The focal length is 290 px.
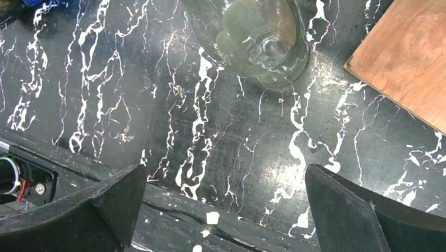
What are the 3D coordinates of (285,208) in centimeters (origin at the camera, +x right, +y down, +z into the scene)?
(7.9, 10.4, 35.9)

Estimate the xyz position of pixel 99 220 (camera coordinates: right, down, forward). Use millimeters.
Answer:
(-41, 31, 95)

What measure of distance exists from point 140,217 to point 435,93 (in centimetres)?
41.3

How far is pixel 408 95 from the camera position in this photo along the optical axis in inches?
11.70

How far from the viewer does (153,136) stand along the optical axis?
1.387 ft

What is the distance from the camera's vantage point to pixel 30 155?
0.515 metres

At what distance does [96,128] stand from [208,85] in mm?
203

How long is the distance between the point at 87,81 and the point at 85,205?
1.386ft

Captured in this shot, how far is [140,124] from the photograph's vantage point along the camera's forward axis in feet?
1.411

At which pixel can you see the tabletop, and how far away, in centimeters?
(213, 123), 38.9 centimeters

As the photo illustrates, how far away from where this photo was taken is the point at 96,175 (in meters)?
0.467

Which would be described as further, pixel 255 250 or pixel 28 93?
pixel 28 93

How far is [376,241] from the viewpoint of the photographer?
0.259ft

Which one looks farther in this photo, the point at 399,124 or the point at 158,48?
the point at 158,48

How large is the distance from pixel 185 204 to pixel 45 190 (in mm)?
271

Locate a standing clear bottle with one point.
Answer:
(246,17)

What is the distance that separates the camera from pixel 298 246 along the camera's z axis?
0.357 m

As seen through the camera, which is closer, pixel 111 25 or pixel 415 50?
pixel 415 50

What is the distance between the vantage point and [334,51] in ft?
1.094
